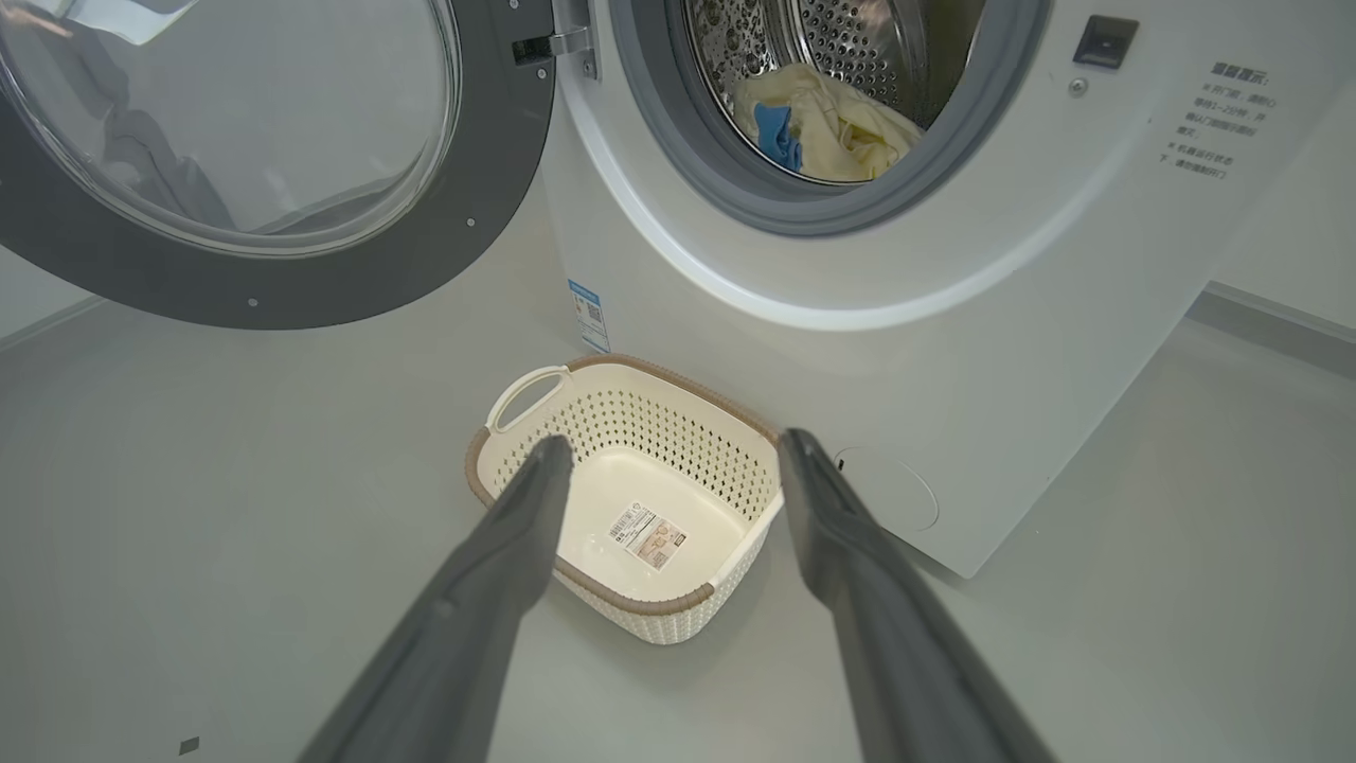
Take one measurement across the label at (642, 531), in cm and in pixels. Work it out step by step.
Physical size ≈ 7.6 cm
Edge pixels: (621, 515), (673, 555)
Size in the image = √((673 - 621)² + (555 - 515)²) = 66 px
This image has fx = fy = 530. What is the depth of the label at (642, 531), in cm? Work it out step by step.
Distance from the camera = focal length × physical size / size in the image = 530 × 7.6 / 66 = 61.0 cm
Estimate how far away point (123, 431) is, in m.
0.757
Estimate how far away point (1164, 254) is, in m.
0.262
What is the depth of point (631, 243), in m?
0.572
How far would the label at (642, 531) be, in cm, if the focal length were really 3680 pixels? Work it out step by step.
Distance from the camera = focal length × physical size / size in the image = 3680 × 7.6 / 66 = 423.8 cm
